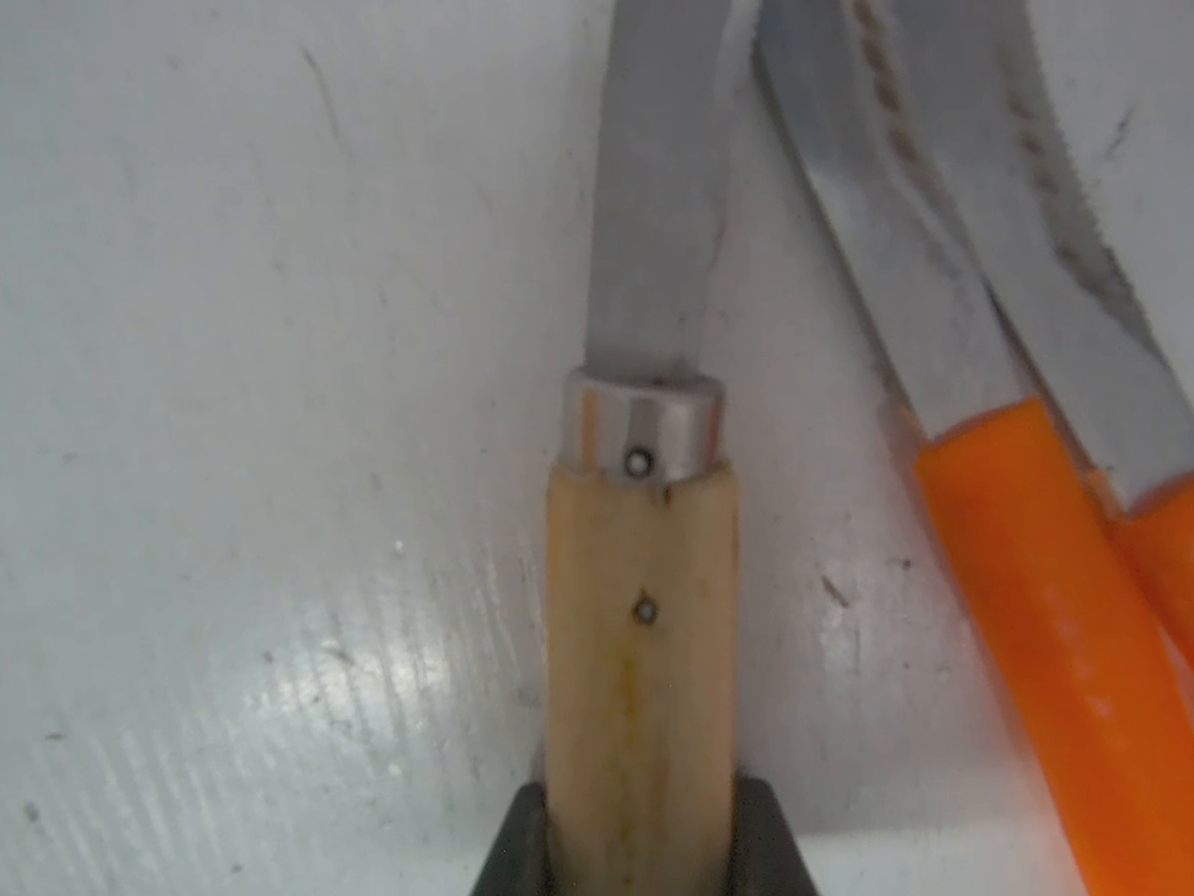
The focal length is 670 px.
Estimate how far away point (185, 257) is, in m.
0.072
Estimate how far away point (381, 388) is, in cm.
7.6
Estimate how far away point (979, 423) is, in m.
0.074
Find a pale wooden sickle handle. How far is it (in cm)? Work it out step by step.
Position in the image: (640, 604)
Endpoints: (546, 736), (734, 736)
Size in pixels = 734 - 546 = 188 px
Physical size ≈ 2.0 cm
Depth = focal length × physical size / size in pixels = 670 × 2.0 / 188 = 7.1 cm
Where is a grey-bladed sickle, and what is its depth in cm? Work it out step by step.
Position in the image: (828, 57)
Endpoints: (799, 165), (912, 129)
Size in pixels = √((912 - 799)² + (165 - 129)²) = 119 px
Physical size ≈ 1.2 cm
Depth = focal length × physical size / size in pixels = 670 × 1.2 / 119 = 6.8 cm
